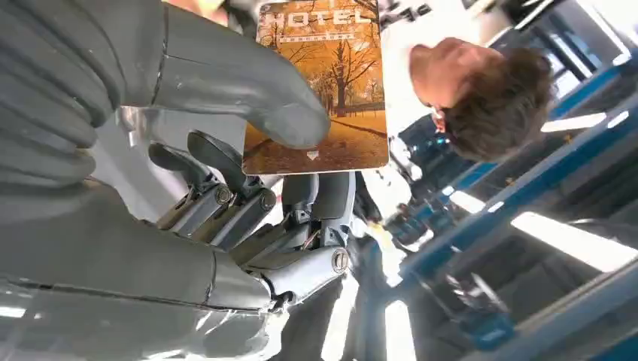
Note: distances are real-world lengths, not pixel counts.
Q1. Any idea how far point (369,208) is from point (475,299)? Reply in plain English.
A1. Somewhere around 0.83 m.

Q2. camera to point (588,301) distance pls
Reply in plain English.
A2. Maybe 1.83 m.

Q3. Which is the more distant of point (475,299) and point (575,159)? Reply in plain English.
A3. Point (575,159), I'd say.

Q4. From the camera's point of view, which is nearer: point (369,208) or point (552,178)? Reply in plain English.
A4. It's point (369,208).

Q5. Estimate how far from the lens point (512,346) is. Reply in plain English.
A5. 1.90 m or so.

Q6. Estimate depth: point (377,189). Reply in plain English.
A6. Around 2.00 m.

